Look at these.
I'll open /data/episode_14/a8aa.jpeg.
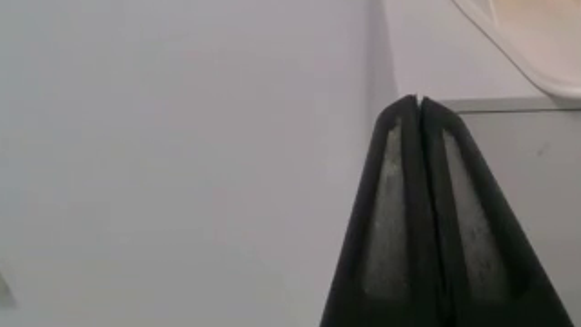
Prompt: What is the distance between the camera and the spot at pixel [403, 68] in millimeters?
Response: 300

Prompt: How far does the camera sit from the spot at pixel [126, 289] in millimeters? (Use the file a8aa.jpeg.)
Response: 743

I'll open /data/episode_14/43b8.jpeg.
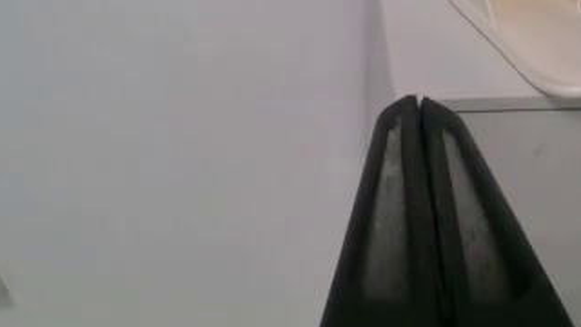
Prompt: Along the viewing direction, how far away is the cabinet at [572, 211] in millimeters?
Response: 327

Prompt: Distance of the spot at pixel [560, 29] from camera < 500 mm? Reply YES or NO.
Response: YES

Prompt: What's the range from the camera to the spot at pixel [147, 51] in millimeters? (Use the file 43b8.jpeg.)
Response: 532

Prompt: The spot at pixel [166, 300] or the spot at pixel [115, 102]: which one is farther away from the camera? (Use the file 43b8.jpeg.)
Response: spot at pixel [166, 300]

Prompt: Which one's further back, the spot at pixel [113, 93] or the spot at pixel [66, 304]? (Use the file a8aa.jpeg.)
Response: spot at pixel [66, 304]

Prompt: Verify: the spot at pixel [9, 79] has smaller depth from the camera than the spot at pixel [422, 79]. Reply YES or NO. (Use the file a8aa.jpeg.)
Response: NO

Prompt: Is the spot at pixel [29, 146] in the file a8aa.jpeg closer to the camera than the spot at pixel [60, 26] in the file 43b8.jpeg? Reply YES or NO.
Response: NO

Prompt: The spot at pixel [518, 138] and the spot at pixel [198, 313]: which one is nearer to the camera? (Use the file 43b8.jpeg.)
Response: spot at pixel [518, 138]

